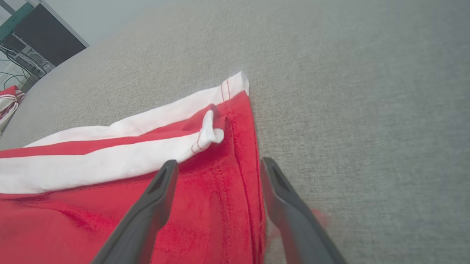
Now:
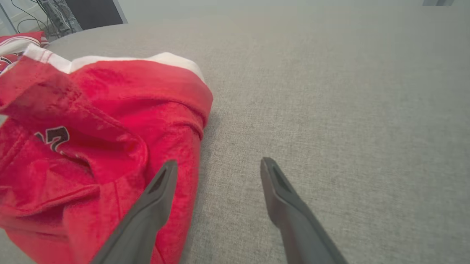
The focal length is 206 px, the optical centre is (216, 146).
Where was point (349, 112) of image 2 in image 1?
[262, 59]
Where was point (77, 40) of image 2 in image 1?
[46, 83]
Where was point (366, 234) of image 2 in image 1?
[284, 163]
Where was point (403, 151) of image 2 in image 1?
[311, 77]
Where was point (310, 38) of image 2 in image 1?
[229, 0]
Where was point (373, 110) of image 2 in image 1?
[283, 48]
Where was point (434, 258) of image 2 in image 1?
[347, 165]
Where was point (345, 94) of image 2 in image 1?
[258, 43]
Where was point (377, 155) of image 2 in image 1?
[287, 90]
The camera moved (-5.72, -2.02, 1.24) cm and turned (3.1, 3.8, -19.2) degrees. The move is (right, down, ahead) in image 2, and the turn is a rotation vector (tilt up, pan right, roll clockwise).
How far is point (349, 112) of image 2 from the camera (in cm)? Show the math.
Match in image 1: (262, 59)
Lens distortion: small
Corrected for the turn = (262, 59) rotated by (-3.1, -3.8, 19.2) degrees = (271, 90)
Shift in x = 271 - 349 = -78 px
Pixels from centre = 271 - 216 = 55 px
Depth = (focal length * move right - pixels from centre * move ahead) / shift = (206 * (-5.72) - 55 * 1.24) / (-78) = (-1178.32 - 68.2) / (-78) = -1246.52 / (-78) = 16.0 cm
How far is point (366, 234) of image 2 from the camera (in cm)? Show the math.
Match in image 1: (284, 163)
Lens distortion: small
Corrected for the turn = (284, 163) rotated by (-3.1, -3.8, 19.2) degrees = (259, 193)
Shift in x = 259 - 366 = -107 px
Pixels from centre = 259 - 216 = 43 px
Depth = (focal length * move right - pixels from centre * move ahead) / shift = (206 * (-5.72) - 43 * 1.24) / (-107) = (-1178.32 - 53.32) / (-107) = -1231.64 / (-107) = 11.5 cm
